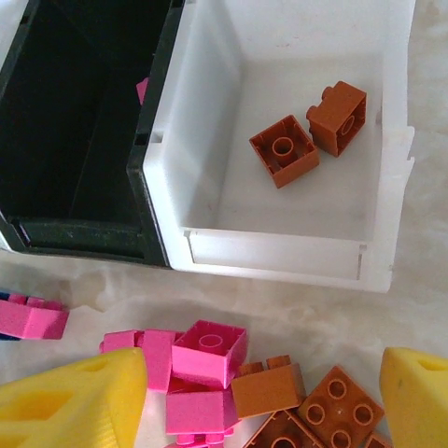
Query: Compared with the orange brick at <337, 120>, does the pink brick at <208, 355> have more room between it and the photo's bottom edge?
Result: No.
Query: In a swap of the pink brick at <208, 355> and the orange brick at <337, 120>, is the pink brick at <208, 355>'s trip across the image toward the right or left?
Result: Right.
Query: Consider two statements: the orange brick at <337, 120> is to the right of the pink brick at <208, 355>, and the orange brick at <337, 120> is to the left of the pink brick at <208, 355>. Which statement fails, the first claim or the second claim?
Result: The second claim.
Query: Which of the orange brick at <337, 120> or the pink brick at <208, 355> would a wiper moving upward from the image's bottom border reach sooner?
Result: The pink brick.
